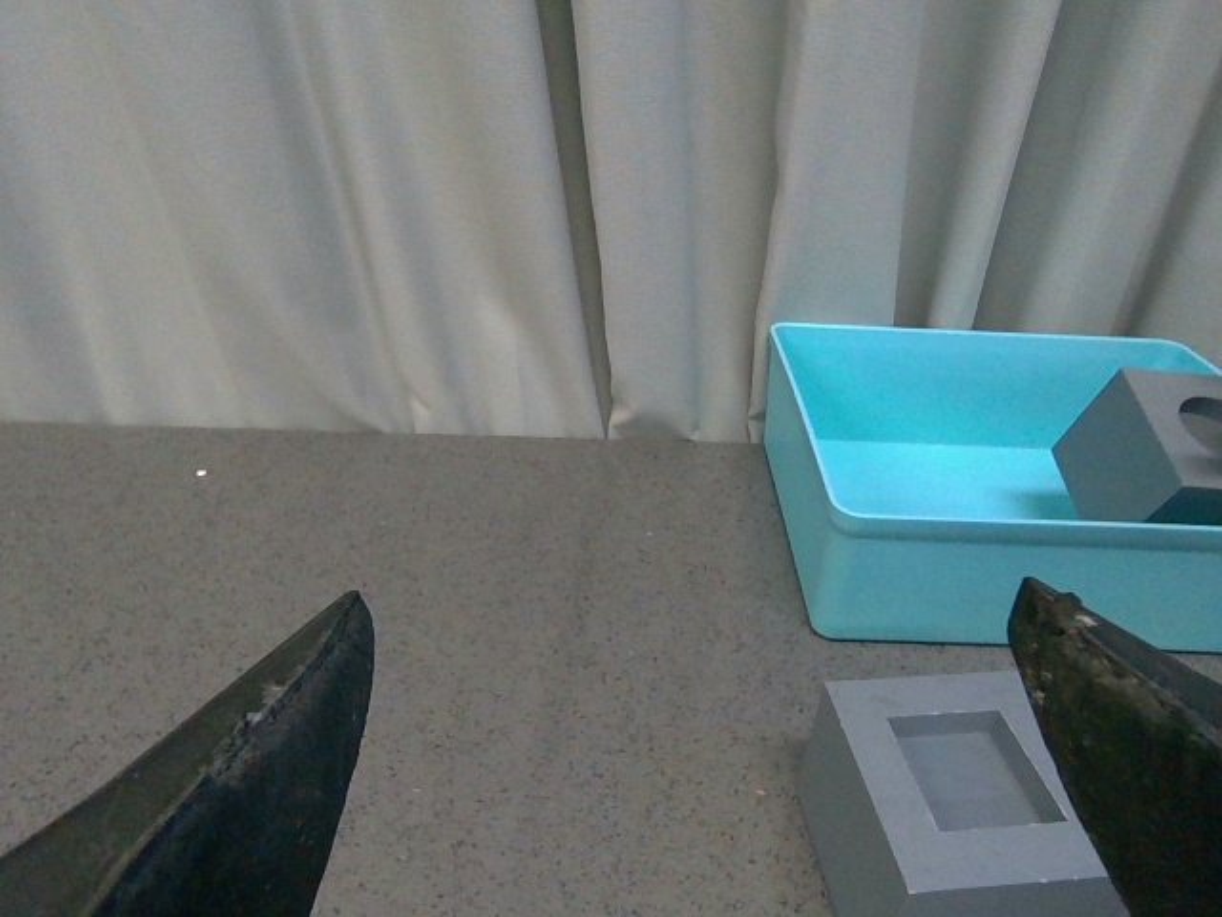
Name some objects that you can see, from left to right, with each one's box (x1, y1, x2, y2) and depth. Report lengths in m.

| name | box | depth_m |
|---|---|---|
| white curtain | [0, 0, 1222, 439] | 0.542 |
| light blue plastic bin | [764, 325, 1222, 651] | 0.597 |
| gray block | [800, 671, 1125, 917] | 0.284 |
| gray block | [1054, 369, 1222, 523] | 0.433 |

